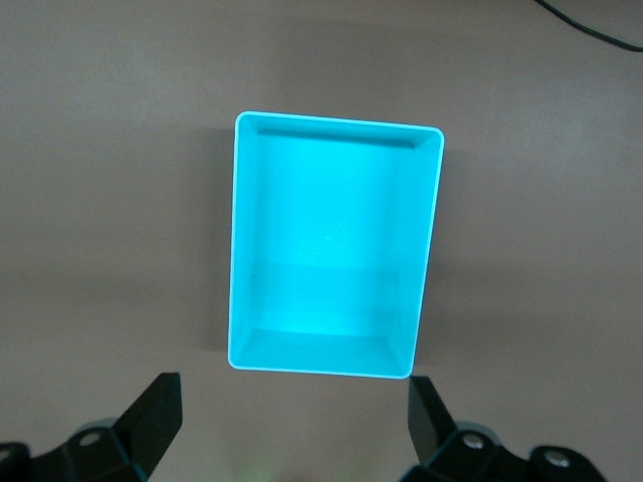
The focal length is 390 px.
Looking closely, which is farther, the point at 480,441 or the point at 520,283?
the point at 520,283

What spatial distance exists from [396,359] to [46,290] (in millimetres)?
527

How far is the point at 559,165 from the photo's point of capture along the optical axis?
1.817 ft

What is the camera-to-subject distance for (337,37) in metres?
0.517

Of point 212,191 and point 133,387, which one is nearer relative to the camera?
point 212,191

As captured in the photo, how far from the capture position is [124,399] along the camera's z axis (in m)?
0.619

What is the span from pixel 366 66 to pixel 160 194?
1.111 feet

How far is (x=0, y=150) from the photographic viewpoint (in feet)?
1.770

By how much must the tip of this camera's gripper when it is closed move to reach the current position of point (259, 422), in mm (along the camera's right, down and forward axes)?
(-94, 233, 466)

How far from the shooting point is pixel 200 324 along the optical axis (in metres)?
0.595

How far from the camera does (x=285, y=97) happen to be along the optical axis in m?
0.531

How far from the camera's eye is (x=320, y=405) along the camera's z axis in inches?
24.59

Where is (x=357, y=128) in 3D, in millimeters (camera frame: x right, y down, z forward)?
(38, -131, 445)

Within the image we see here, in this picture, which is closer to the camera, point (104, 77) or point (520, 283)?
point (104, 77)

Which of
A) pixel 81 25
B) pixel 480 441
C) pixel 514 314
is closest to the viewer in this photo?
pixel 480 441

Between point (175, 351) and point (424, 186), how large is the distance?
1.467ft

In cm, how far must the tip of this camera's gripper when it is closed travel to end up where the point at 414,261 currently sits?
35.5

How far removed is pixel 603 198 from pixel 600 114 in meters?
0.119

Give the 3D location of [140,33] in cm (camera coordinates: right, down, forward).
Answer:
(-24.5, -27.9, 51.3)

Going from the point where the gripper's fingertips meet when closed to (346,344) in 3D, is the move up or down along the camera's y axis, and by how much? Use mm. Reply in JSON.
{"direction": "down", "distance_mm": 90}

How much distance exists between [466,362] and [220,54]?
0.580 meters

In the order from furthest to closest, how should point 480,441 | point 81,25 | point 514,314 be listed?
1. point 514,314
2. point 81,25
3. point 480,441

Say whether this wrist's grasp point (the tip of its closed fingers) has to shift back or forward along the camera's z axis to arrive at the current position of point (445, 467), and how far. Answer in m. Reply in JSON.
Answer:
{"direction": "back", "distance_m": 0.070}

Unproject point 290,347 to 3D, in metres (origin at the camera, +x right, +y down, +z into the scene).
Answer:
(-0.047, 0.150, 0.551)

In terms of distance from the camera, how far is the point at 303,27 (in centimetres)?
51.4

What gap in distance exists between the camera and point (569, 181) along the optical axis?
55.8 centimetres

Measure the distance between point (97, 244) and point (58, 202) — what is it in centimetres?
8.0
